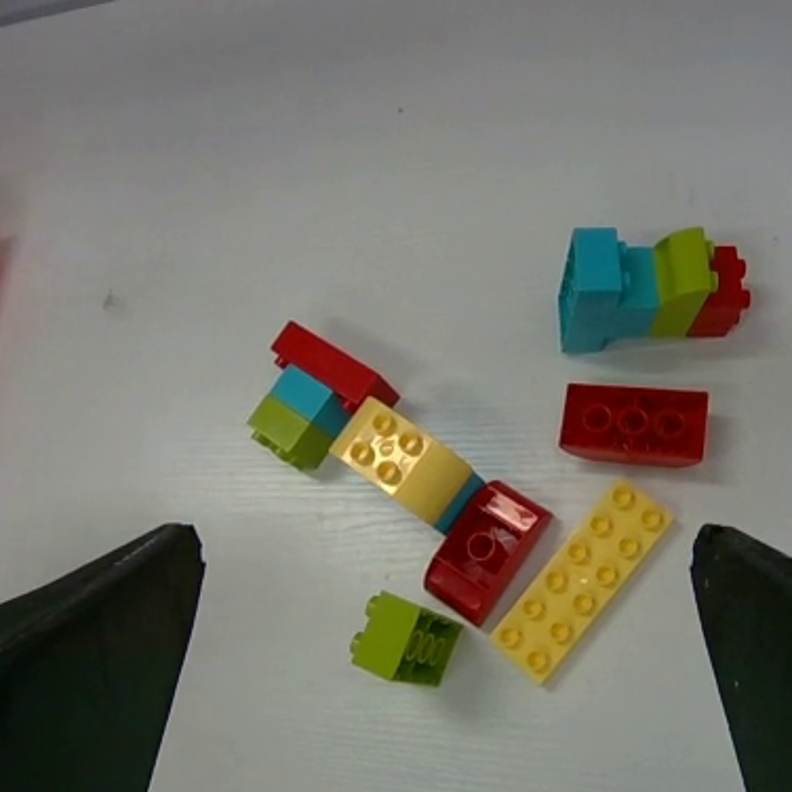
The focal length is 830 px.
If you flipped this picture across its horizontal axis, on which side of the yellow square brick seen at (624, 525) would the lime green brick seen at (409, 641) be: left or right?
left
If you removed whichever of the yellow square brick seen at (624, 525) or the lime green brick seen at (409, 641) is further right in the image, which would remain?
the lime green brick
